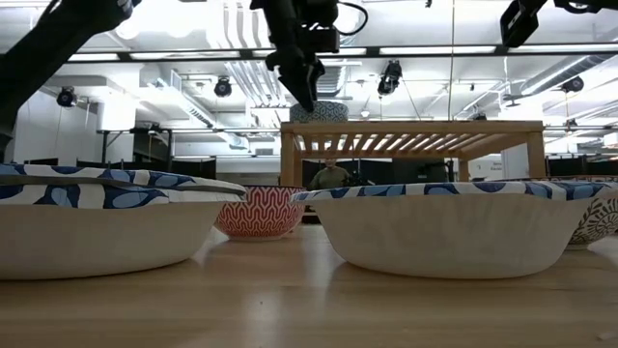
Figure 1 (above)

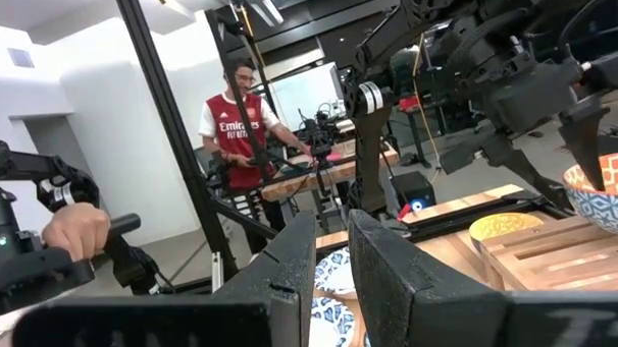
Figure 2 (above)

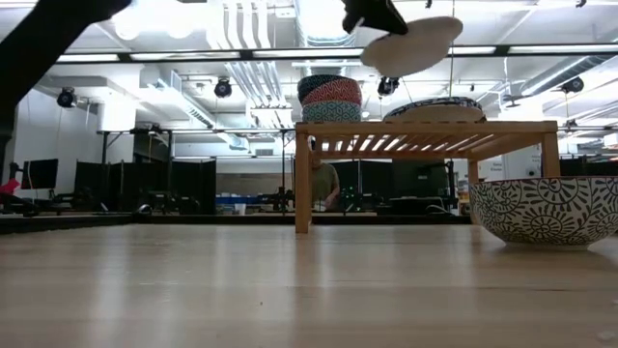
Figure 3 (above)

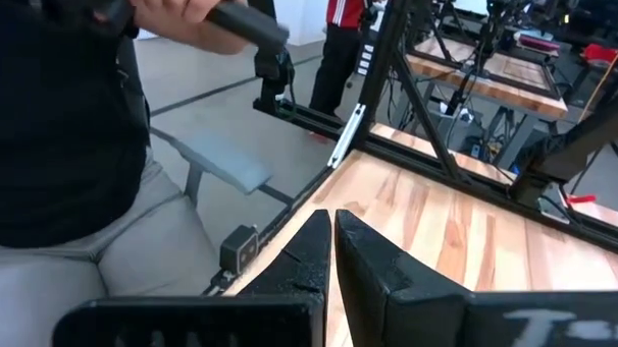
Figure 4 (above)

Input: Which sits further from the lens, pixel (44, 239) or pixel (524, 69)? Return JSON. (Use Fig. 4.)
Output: {"estimate": "pixel (524, 69)"}
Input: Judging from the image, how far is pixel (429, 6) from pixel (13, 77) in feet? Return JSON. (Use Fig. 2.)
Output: {"estimate_ft": 16.8}
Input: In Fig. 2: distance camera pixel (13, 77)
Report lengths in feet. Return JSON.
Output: {"estimate_ft": 12.6}
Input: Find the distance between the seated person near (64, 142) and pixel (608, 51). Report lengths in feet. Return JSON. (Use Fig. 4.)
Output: {"estimate_ft": 15.9}
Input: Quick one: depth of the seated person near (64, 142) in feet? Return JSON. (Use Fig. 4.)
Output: {"estimate_ft": 1.5}
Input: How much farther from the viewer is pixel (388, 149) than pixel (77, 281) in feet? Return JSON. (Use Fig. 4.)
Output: {"estimate_ft": 0.9}
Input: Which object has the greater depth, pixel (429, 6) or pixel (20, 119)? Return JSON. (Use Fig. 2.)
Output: {"estimate": "pixel (20, 119)"}
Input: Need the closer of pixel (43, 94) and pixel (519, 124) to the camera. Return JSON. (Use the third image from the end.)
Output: {"estimate": "pixel (519, 124)"}
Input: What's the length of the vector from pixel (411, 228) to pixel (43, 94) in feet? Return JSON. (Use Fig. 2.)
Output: {"estimate_ft": 16.4}
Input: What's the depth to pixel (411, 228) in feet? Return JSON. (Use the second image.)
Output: {"estimate_ft": 2.6}
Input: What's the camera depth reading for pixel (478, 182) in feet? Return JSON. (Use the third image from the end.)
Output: {"estimate_ft": 11.1}
